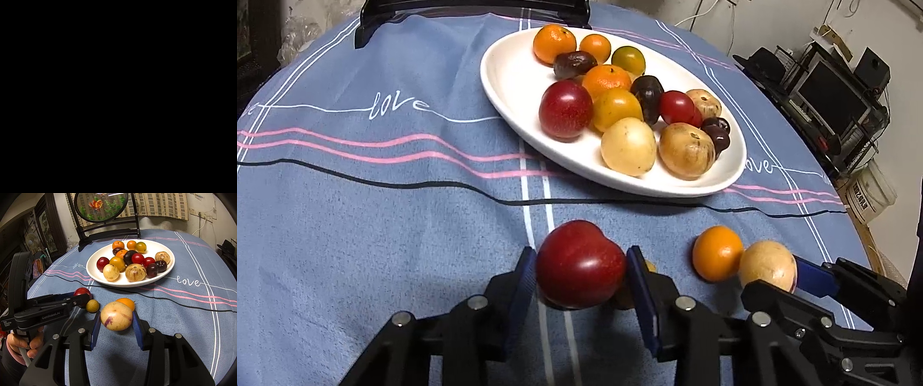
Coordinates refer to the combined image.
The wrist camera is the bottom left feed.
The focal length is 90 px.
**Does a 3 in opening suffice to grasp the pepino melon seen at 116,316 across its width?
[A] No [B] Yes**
B

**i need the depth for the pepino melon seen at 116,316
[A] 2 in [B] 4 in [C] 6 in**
B

